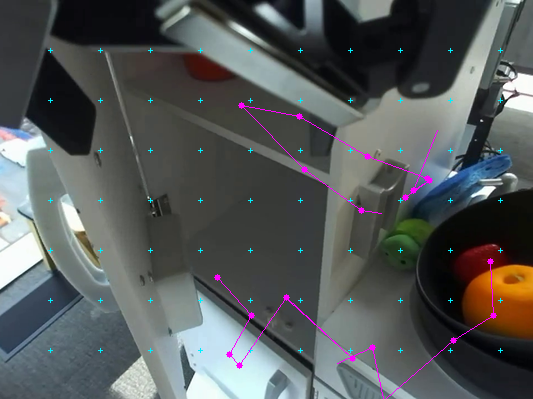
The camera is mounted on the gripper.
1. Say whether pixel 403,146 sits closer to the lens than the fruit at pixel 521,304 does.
no
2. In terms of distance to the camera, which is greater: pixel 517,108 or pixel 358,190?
pixel 517,108
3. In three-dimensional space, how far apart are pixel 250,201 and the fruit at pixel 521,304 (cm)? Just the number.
38.8
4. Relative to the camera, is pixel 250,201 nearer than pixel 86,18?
no
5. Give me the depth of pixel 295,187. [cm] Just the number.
63.4
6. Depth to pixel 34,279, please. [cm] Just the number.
188.1
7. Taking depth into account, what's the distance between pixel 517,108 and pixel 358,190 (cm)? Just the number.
341.9
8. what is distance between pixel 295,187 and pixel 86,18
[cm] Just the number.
55.5
